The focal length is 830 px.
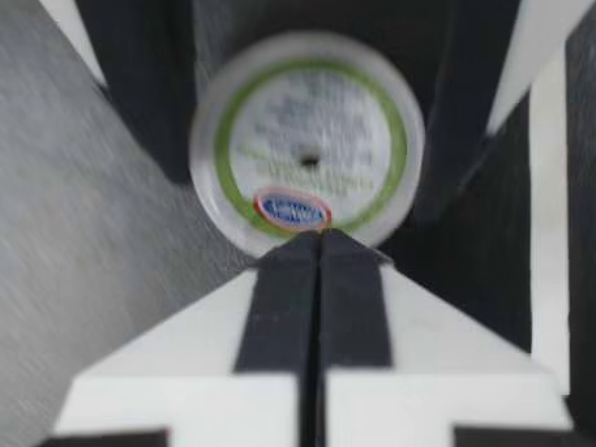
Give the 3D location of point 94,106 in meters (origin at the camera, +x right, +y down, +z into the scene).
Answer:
(-0.054, -0.031, 0.224)

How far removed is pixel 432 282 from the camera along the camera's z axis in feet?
0.668

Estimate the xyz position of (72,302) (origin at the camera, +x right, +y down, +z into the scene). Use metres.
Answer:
(-0.057, 0.020, 0.211)

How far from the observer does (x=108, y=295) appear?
0.691ft

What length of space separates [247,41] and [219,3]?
0.044 feet

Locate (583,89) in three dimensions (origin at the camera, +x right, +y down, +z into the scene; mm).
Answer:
(73, -34, 213)

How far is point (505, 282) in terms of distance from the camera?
203 millimetres

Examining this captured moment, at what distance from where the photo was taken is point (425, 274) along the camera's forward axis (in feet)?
0.671

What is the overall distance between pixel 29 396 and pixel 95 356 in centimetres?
1.9

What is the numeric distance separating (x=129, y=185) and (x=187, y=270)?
0.028 metres

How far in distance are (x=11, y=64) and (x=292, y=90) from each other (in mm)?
95

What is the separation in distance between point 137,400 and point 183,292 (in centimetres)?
14.1

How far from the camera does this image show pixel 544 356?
19.8 cm

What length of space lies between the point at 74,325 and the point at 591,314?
0.419 feet

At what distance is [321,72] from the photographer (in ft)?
0.577

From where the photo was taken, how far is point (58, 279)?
21.3cm

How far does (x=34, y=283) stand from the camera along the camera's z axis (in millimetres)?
213

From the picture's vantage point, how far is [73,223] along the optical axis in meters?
0.216
